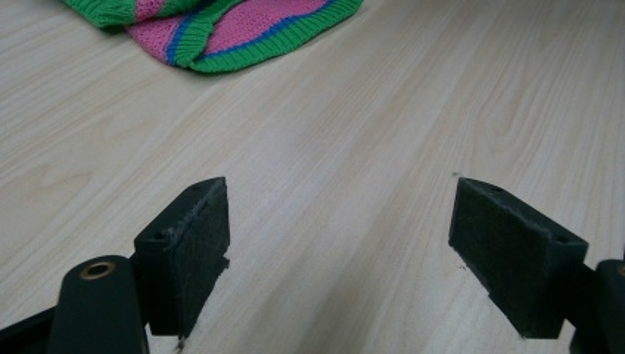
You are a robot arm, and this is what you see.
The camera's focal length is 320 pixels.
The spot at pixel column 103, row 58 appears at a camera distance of 8.1 inches.
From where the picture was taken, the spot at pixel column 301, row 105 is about 7.5 inches away.
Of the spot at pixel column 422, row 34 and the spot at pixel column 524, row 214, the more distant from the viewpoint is the spot at pixel column 422, row 34.
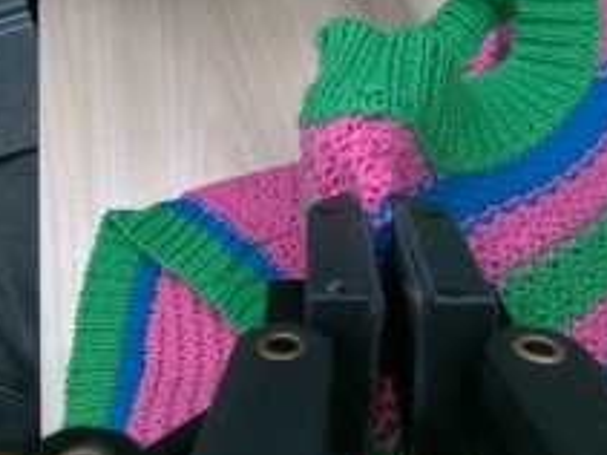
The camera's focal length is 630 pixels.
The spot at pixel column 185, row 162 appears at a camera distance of 8.9 inches.
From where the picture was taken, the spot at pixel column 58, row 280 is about 8.3 inches away.
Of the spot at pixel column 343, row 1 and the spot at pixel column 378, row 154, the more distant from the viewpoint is the spot at pixel column 343, row 1.
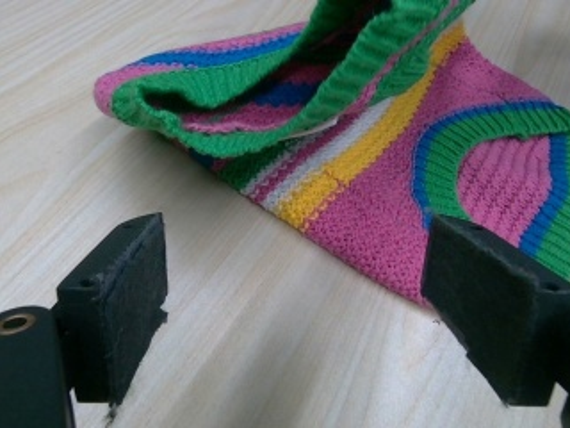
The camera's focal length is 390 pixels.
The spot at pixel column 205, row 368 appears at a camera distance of 5.3 inches.
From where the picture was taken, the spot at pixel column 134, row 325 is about 3.1 inches away.
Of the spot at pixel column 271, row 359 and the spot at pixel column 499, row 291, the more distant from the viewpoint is the spot at pixel column 271, row 359.
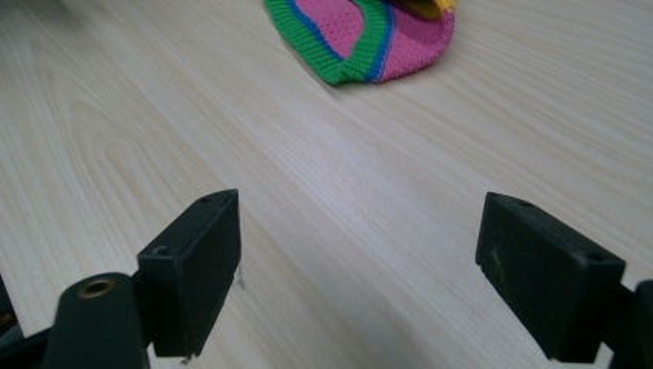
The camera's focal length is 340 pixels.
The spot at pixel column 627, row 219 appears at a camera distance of 6.3 inches.
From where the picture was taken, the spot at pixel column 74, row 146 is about 7.9 inches away.
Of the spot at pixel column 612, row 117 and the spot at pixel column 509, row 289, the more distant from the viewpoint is the spot at pixel column 612, row 117.
